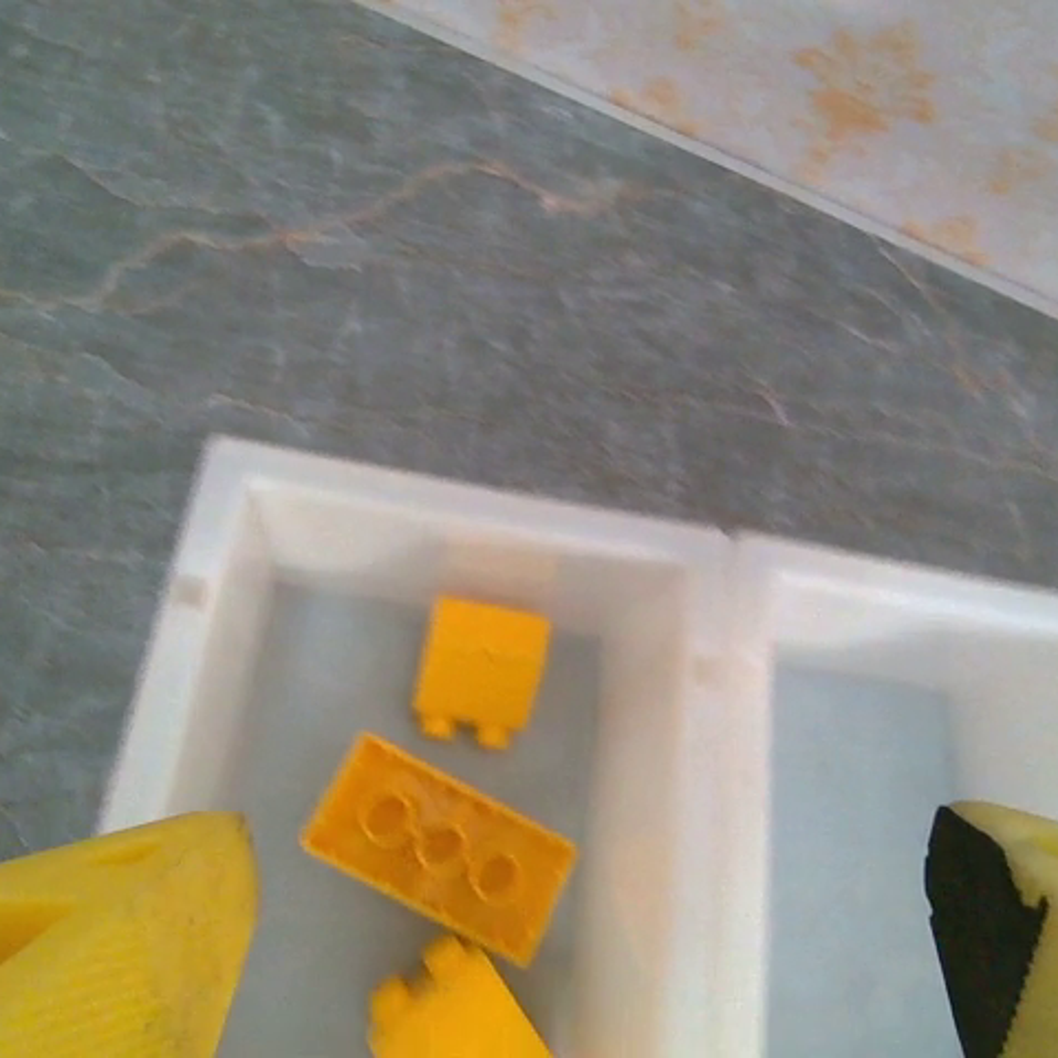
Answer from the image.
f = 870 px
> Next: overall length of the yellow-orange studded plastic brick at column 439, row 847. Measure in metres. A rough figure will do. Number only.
0.06
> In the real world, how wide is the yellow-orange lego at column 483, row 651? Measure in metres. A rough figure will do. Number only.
0.03
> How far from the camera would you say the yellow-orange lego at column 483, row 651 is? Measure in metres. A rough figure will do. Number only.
0.23
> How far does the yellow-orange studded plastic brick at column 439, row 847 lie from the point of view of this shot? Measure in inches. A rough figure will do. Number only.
9
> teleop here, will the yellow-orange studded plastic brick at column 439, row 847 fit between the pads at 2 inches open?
Yep
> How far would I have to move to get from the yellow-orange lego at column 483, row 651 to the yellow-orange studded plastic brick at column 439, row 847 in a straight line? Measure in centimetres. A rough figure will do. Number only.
5
